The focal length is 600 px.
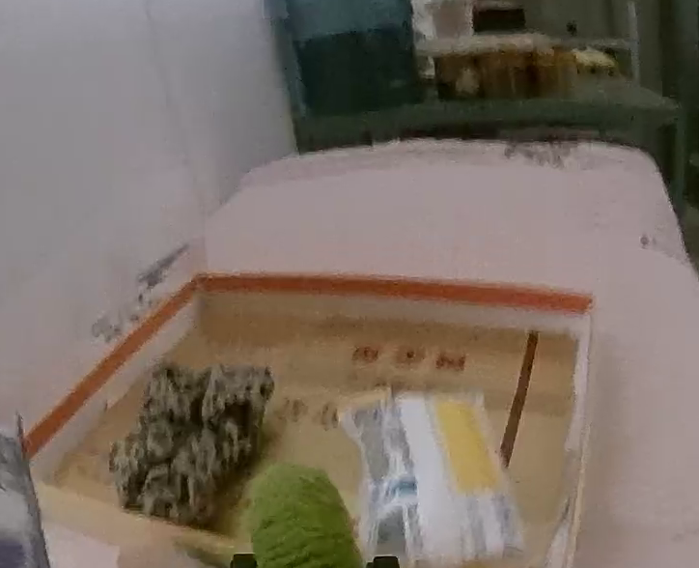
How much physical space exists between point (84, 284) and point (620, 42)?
2125 millimetres

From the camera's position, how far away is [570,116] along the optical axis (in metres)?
1.09

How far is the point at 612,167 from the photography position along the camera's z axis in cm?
66.2

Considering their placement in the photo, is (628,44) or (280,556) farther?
(628,44)

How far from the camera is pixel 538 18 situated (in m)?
2.13

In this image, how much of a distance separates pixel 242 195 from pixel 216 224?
98 millimetres

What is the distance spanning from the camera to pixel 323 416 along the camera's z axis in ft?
1.07

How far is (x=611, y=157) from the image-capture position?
68.6 cm

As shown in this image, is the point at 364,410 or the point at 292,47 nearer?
the point at 364,410

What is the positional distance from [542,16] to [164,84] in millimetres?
1910

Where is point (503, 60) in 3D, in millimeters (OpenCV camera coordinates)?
(308, -465, 1128)

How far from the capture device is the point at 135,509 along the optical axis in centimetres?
25.8

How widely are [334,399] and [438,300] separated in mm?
105

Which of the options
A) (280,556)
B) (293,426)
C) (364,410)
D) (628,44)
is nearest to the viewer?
(280,556)

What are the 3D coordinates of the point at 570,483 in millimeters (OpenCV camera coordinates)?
(104, 89, 253)

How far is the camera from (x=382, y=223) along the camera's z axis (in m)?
0.60

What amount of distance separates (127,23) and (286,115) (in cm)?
57.4

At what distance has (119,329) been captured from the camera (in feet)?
1.56

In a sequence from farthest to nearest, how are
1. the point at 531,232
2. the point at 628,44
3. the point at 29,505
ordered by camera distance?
the point at 628,44 > the point at 531,232 > the point at 29,505

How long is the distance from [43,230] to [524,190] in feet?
1.56

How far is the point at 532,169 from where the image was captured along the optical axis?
2.204 ft

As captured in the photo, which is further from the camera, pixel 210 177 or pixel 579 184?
pixel 210 177

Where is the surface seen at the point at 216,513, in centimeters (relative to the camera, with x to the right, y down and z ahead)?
(-6.5, 11.1, 27.1)
